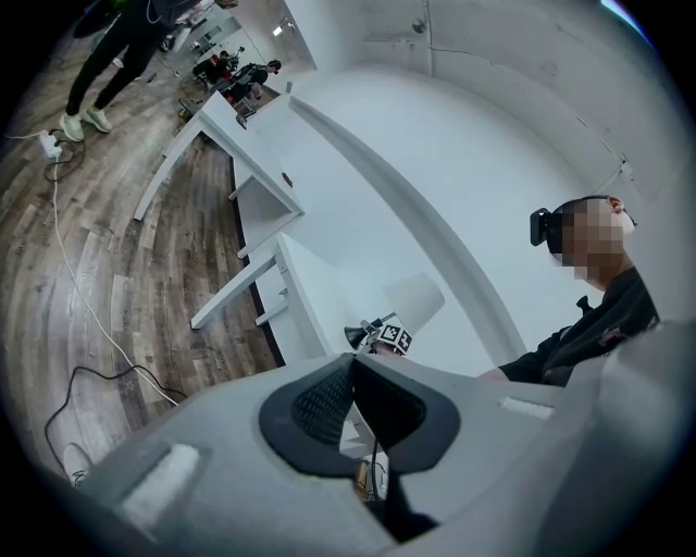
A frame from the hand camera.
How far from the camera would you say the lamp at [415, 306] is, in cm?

Approx. 50 cm

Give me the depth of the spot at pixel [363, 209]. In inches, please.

Approx. 46 in

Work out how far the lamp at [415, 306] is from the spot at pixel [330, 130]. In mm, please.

Approx. 2062 mm

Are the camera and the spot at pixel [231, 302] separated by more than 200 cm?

No

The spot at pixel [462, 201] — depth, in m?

Approx. 0.84 m

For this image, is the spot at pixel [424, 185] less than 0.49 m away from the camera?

No

